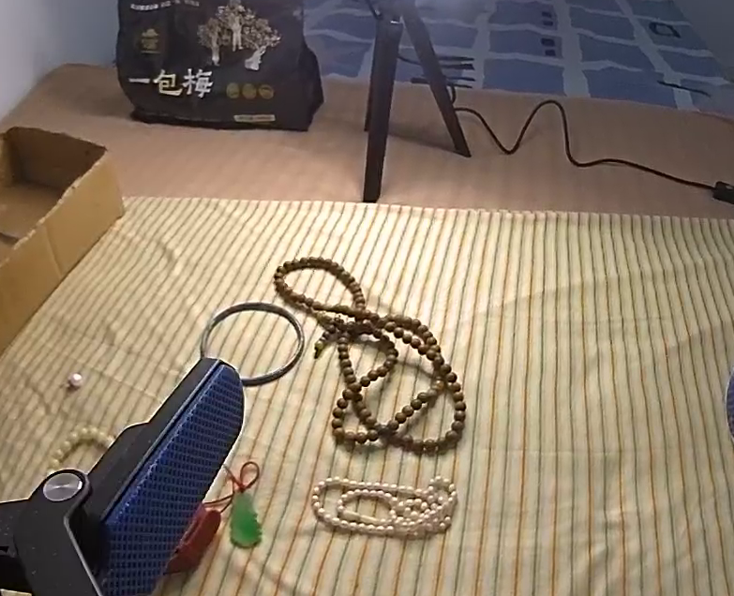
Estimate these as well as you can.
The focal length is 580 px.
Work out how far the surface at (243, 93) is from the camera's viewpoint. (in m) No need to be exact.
About 0.57 m from the camera.
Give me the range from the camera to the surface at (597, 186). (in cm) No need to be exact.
Close to 49 cm.
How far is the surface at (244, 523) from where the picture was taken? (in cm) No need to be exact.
Close to 29 cm.
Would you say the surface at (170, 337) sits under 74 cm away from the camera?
Yes
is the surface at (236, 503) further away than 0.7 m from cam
No
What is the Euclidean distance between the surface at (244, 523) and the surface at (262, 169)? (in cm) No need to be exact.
Approximately 35 cm.
